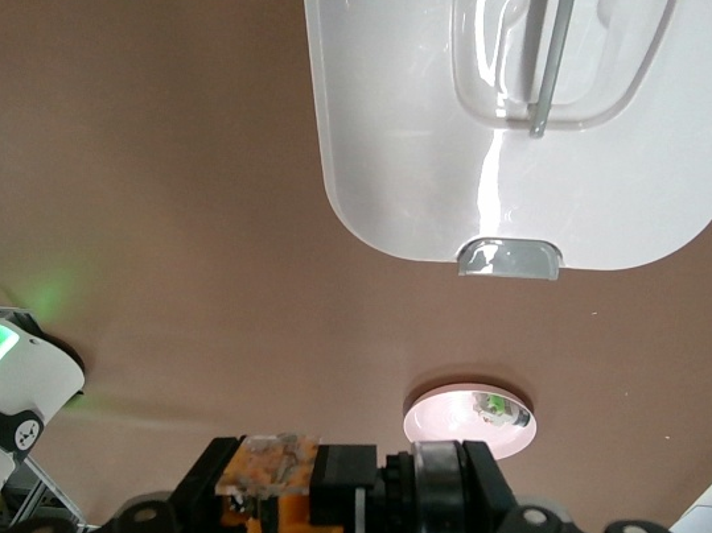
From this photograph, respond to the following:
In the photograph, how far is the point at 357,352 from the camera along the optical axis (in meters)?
0.64

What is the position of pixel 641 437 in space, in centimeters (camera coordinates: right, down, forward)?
(40.3, 24.1, 69.0)

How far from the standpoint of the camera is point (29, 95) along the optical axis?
1.535 ft

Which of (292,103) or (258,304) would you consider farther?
(258,304)

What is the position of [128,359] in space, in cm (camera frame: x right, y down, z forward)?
(-31.3, 12.9, 71.8)

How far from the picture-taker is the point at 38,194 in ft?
1.78

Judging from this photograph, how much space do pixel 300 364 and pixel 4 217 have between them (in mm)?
372

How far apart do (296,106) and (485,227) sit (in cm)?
21.3

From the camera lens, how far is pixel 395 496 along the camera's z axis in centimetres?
13.4

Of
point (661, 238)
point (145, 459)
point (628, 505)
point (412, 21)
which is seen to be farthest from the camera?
point (145, 459)

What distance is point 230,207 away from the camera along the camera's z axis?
520mm

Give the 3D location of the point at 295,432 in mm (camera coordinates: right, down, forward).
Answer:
(-94, 258, 792)

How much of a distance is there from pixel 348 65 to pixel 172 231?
0.35m

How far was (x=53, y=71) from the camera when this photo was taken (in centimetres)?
45.1

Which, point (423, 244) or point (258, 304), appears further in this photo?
point (258, 304)

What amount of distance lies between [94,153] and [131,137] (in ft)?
0.15

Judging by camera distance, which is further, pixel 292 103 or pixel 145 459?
pixel 145 459

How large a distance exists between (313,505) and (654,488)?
86.7 centimetres

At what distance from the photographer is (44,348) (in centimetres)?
70.3

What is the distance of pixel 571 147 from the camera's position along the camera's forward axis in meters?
0.27

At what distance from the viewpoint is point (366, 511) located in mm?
127

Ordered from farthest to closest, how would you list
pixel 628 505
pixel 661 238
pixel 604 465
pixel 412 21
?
pixel 628 505 > pixel 604 465 > pixel 661 238 > pixel 412 21

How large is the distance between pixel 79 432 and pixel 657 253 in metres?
0.92
